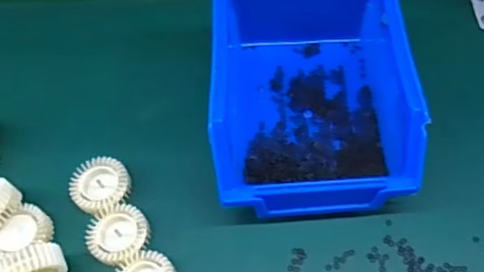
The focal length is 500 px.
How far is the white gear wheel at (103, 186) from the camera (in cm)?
29.0
